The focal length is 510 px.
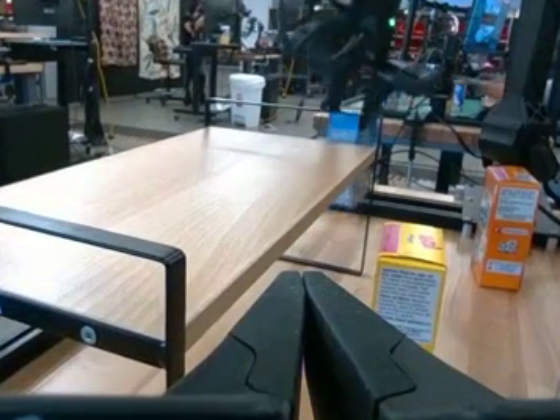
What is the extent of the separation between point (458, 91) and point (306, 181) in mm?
1700

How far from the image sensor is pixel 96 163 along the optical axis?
0.395m

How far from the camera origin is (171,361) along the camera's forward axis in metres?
0.180

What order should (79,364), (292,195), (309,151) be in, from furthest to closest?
(309,151)
(79,364)
(292,195)

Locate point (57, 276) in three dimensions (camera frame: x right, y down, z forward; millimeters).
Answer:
(-95, 29, 213)

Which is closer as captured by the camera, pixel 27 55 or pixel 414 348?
pixel 414 348

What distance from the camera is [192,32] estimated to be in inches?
183.36

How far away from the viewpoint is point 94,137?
4.118m

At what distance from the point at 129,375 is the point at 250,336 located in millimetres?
347

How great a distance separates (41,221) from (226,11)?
187.50 inches

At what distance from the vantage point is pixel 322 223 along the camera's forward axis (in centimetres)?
73.6

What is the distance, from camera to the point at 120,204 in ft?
1.018

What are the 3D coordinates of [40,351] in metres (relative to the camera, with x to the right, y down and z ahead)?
(-0.193, 0.114, 0.400)

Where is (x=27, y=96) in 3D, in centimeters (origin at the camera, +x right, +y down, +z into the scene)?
(-179.8, -80.9, 353.2)

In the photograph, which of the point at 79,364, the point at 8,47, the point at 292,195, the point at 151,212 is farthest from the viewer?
the point at 8,47

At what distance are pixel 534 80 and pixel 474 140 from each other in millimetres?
1095

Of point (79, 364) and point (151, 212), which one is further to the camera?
point (79, 364)

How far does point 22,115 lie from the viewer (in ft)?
10.137

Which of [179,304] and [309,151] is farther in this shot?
[309,151]

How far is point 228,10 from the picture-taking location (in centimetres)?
457.6

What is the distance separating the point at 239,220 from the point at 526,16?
0.535 m

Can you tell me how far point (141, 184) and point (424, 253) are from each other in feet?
0.645

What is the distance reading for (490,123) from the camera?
2.244 feet
